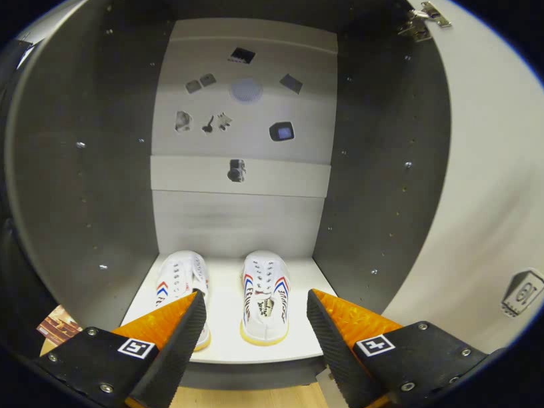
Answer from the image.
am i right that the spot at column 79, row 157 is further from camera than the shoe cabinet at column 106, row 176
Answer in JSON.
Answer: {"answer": false}
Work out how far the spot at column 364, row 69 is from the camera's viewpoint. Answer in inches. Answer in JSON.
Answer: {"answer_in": 10.2}
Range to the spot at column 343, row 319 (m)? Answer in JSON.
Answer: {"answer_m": 0.101}
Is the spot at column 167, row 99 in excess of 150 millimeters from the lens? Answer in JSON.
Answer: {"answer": true}
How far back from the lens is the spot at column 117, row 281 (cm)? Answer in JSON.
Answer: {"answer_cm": 22.5}
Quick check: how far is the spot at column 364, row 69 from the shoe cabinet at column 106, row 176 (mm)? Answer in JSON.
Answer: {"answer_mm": 408}
